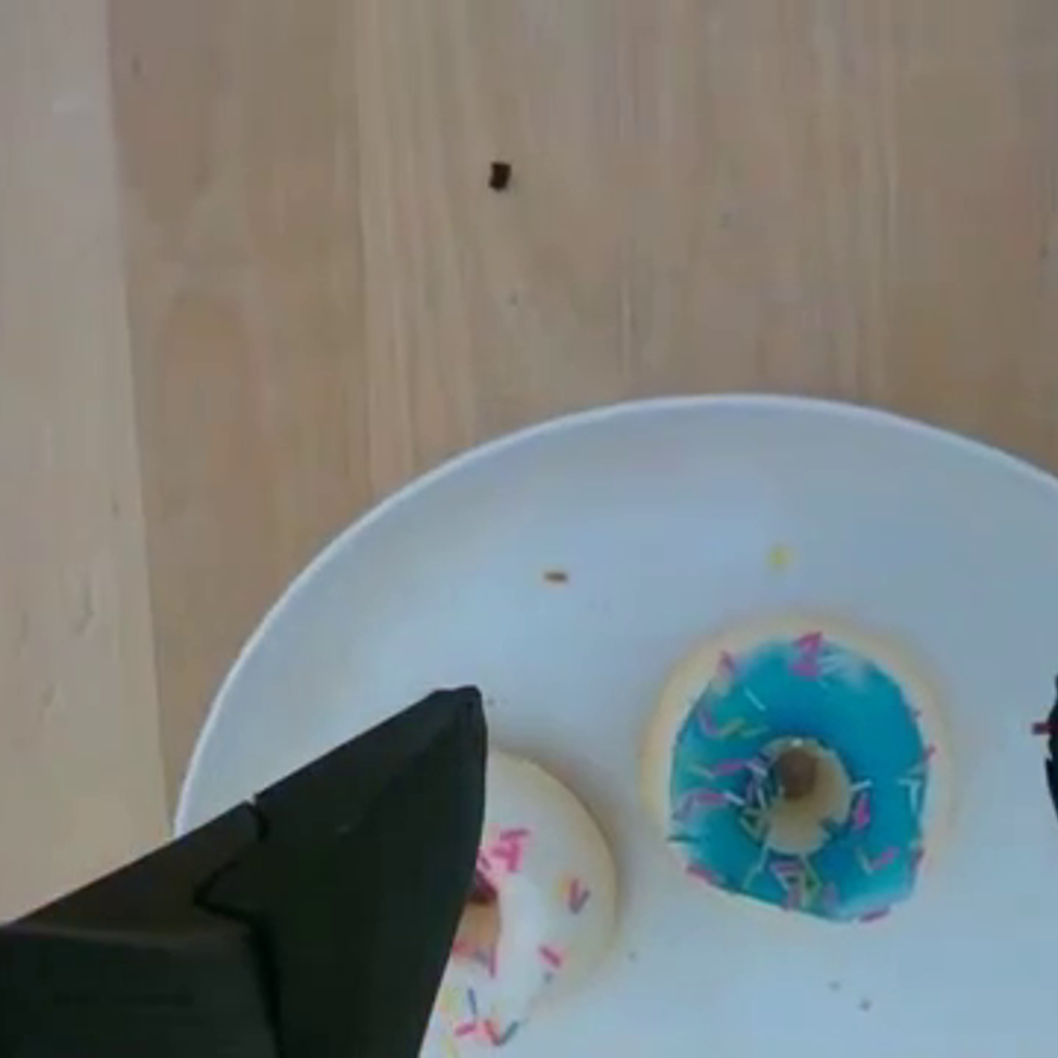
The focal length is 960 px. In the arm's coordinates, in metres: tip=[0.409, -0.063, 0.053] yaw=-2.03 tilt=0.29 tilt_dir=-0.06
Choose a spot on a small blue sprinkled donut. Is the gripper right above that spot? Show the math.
Small blue sprinkled donut: at (792, 768)
Where the gripper would land: (766, 650)
Offset right in the picture: about 0.004 m
Offset up in the picture: about -0.021 m
Picture right, in the arm's axes = (cos(yaw), sin(yaw)) = (cos(-2.03), sin(-2.03)) = (-0.443, -0.896)
Picture up, in the arm's axes = (-sin(yaw), cos(yaw)) = (0.896, -0.443)
Move = offset right * picture right + offset up * picture up = 0.004 * (-0.443, -0.896) + (-0.021) * (0.896, -0.443) = (-0.021, 0.006) m
New position = tip + move = (0.409, -0.063) + (-0.021, 0.006) = (0.388, -0.057) m
Length of the move = sqrt((-0.021)^2 + 0.006^2) = 0.022 m
Lined up (within 0.02 m)? 0.022 >= 0.02, so no
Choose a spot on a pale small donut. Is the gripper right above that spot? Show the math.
Pale small donut: at (536, 936)
Where the gripper would land: (766, 650)
Offset right in the picture: about -0.037 m
Offset up in the picture: about -0.049 m
Picture right, in the arm's axes = (cos(yaw), sin(yaw)) = (cos(-2.03), sin(-2.03)) = (-0.443, -0.896)
Picture up, in the arm's axes = (-sin(yaw), cos(yaw)) = (0.896, -0.443)
Move = offset right * picture right + offset up * picture up = -0.037 * (-0.443, -0.896) + (-0.049) * (0.896, -0.443) = (-0.028, 0.055) m
New position = tip + move = (0.409, -0.063) + (-0.028, 0.055) = (0.381, -0.008) m
Length of the move = sqrt((-0.028)^2 + 0.055^2) = 0.062 m
Lined up (within 0.02 m)? 0.062 >= 0.02, so no
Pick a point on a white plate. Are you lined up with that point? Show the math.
White plate: at (718, 509)
Where the gripper would land: (766, 650)
Offset right in the picture: about -0.009 m
Offset up in the picture: about 0.020 m
Picture right, in the arm's axes = (cos(yaw), sin(yaw)) = (cos(-2.03), sin(-2.03)) = (-0.443, -0.896)
Picture up, in the arm's axes = (-sin(yaw), cos(yaw)) = (0.896, -0.443)
Move = offset right * picture right + offset up * picture up = -0.009 * (-0.443, -0.896) + 0.020 * (0.896, -0.443) = (0.022, -0.001) m
New position = tip + move = (0.409, -0.063) + (0.022, -0.001) = (0.431, -0.064) m
Length of the move = sqrt(0.022^2 + (-0.001)^2) = 0.022 m
Lined up (within 0.02 m)? 0.022 >= 0.02, so no
